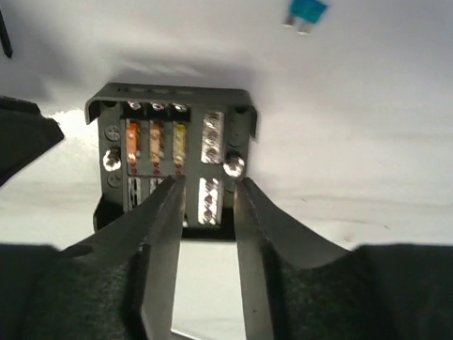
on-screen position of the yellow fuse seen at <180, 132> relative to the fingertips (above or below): above
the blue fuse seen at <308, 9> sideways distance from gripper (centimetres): right: 5.6
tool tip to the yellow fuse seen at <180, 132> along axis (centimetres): 5.0
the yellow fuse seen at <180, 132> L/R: left
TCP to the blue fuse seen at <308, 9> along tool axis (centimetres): 10.1
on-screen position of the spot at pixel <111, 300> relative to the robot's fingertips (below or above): below
